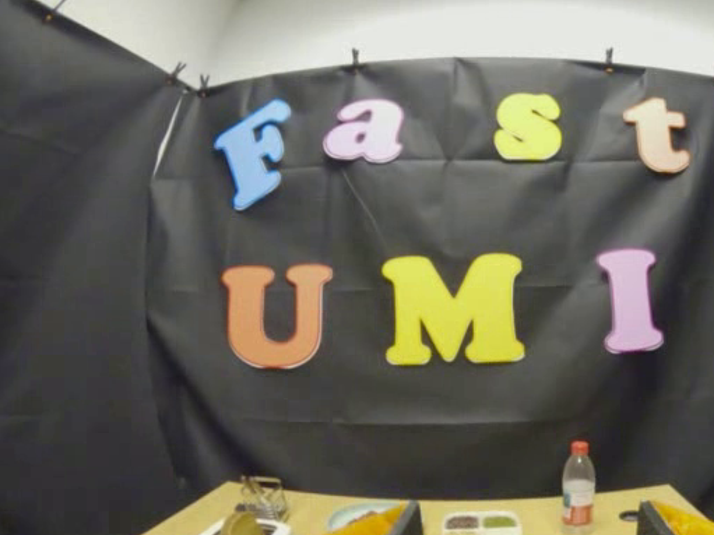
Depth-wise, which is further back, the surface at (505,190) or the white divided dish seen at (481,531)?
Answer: The surface at (505,190).
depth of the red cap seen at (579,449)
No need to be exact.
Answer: 66 cm.
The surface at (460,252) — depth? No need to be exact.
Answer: 114 cm.
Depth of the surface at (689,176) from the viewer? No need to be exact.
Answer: 99 cm.
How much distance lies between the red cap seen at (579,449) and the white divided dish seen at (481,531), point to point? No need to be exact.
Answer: 28 cm.
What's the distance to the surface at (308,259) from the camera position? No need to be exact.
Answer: 123 cm.
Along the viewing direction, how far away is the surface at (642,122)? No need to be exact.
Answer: 107 cm.
